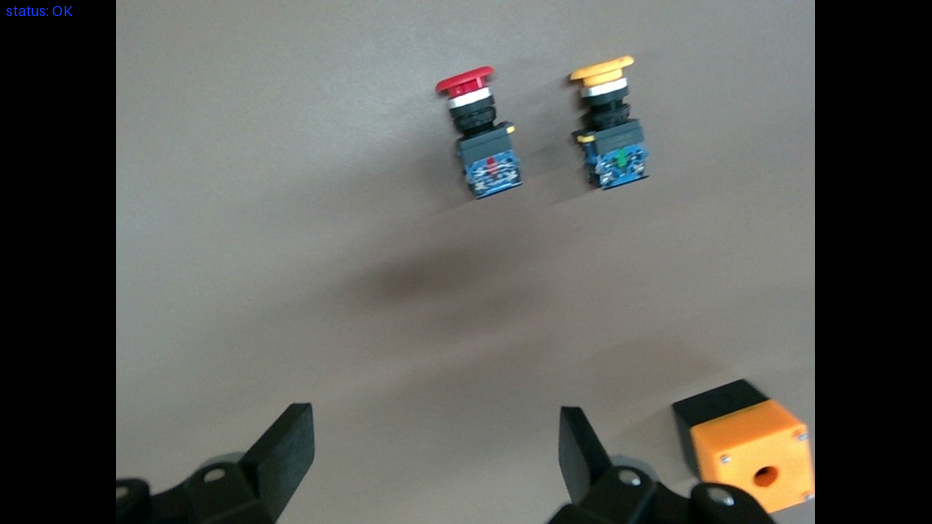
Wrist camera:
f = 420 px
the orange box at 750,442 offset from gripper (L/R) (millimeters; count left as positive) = -228
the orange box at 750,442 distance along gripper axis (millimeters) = 144
